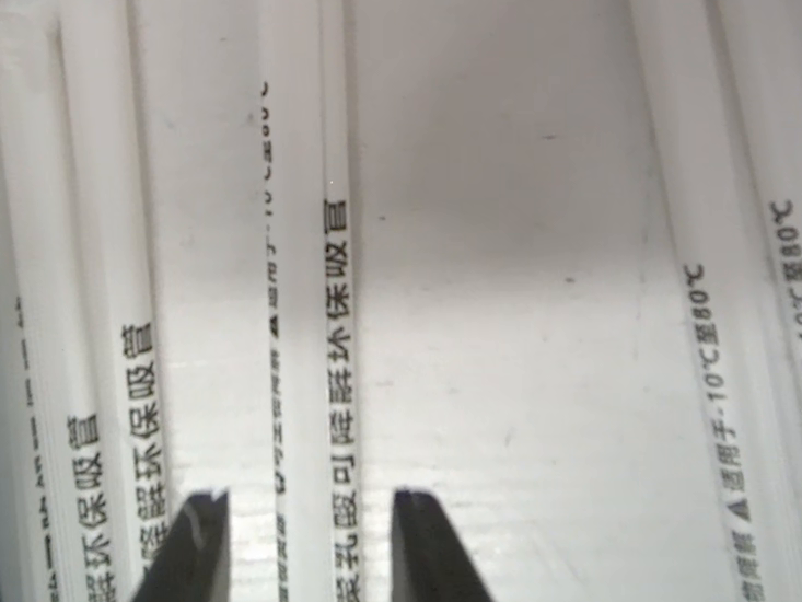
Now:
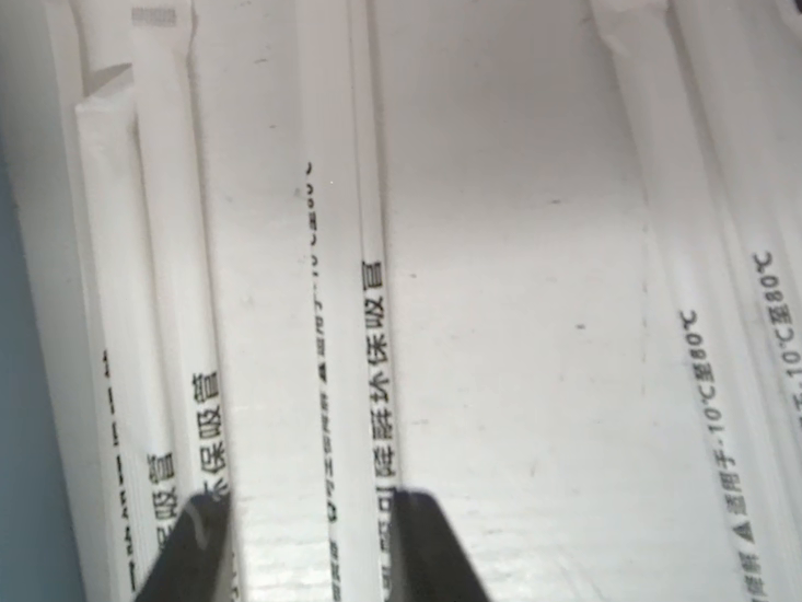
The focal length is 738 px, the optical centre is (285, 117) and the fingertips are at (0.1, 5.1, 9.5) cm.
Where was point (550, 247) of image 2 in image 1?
[541, 189]
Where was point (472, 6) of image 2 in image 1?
out of view
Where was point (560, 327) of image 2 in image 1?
[547, 280]
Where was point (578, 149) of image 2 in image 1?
[578, 77]
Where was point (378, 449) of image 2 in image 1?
[335, 413]
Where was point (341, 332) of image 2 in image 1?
[297, 280]
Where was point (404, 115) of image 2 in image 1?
[379, 30]
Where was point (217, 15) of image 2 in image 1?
out of view
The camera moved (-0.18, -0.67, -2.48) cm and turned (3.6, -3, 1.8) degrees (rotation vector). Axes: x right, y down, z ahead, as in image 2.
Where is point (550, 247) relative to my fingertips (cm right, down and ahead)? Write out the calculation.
Match in image 1: (541, 189)
Lens distortion: small
Corrected for the turn = (541, 189) rotated by (-3.6, 3, -1.8) degrees = (590, 229)
Disparity in x = 590 − 550 = 40 px
Pixels from centre = 590 − 285 = 305 px
Depth = (focal length × move right − pixels from centre × move ahead) ÷ disparity = (738 × (-0.18) − 305 × (-2.48)) ÷ 40 = (-132.84 − (-756.4)) ÷ 40 = 623.56 ÷ 40 = 15.6 cm
Right of the camera = (x − centre x) × depth ÷ focal length = (550 − 285) × 15.6 ÷ 738 = 5.6 cm
Down from the camera = (y − centre y) × depth ÷ focal length = (247 − 117) × 15.6 ÷ 738 = 2.7 cm
From the fingertips = (right, down, depth) − fingertips = (5.6, 2.7, 15.6) − (0.1, 5.1, 9.5) = (5.5, -2.4, 6.1) cm
If I closed now, would that point be between the fingertips? no
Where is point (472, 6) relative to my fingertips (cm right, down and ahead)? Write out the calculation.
Match in image 1: out of view, so can't triangulate
Depth by eye ≈ 16.0 cm
Right of the camera = (x − centre x) × depth ÷ focal length = (472 − 285) × 16.0 ÷ 738 = 4.1 cm
Down from the camera = (y − centre y) × depth ÷ focal length = (6 − 117) × 16.0 ÷ 738 = -2.4 cm
From the fingertips = (right, down, depth) − fingertips = (4.1, -2.4, 16.0) − (0.1, 5.1, 9.5) = (4.0, -7.5, 6.5) cm
If I closed now, would that point be between the fingertips? no
